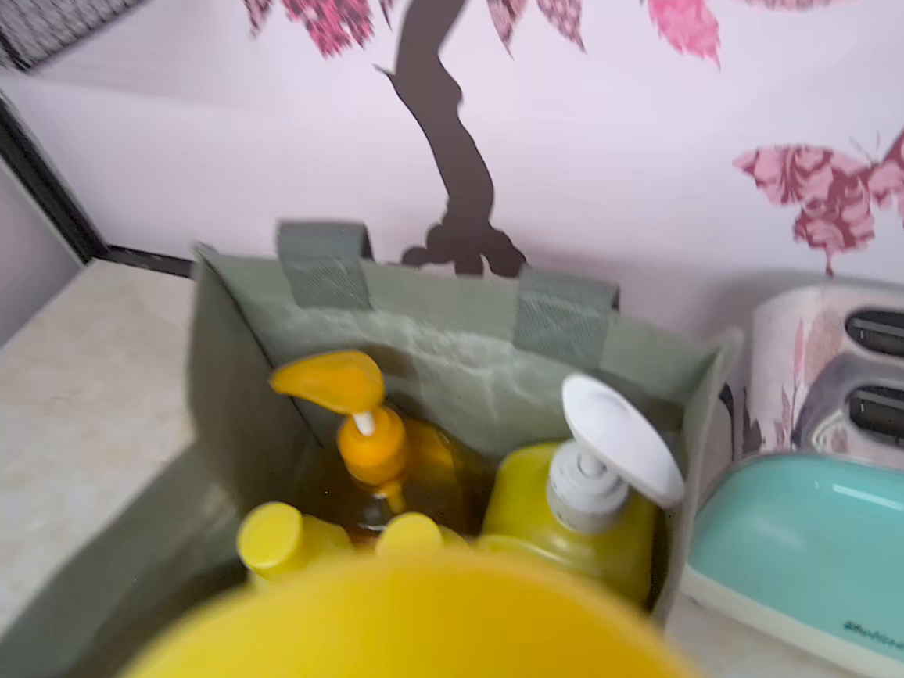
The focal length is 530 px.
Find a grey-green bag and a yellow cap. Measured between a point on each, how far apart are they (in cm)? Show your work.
Grey-green bag: at (474, 345), depth ≈ 26.0 cm
Yellow cap: at (338, 378), depth ≈ 25.5 cm
Gap in the image plane ≈ 6.8 cm
Depth gap = 26.0 - 25.5 = 0.5 cm
Total distance = √(gap in the image plane² + depth gap²) = √(6.8² + 0.5²) = 6.8 cm
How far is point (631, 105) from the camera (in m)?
0.428
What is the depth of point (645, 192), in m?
0.475
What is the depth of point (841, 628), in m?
0.357
